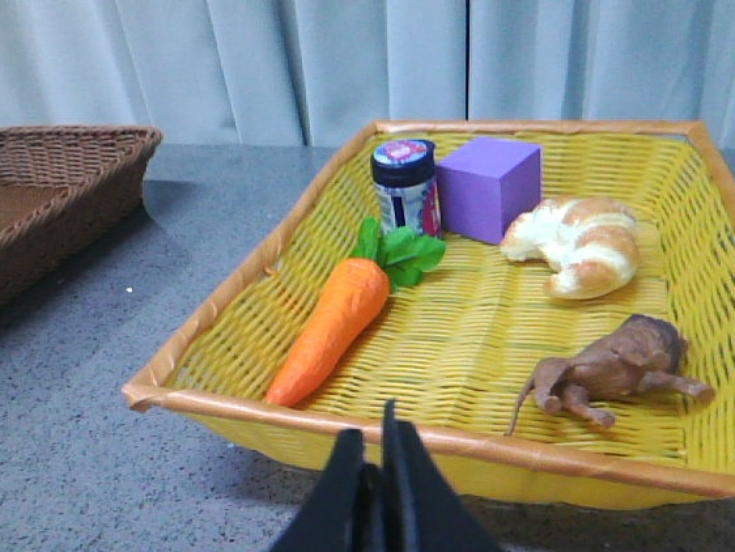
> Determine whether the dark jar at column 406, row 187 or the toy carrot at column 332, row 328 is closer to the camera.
Should be the toy carrot.
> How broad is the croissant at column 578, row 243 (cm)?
It's about 9.6cm across.
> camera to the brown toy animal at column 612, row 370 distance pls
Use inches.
Roughly 13.3in from the viewpoint.
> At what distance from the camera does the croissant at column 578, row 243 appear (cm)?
It's 43.5cm away.
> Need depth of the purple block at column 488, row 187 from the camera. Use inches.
Roughly 19.1in.
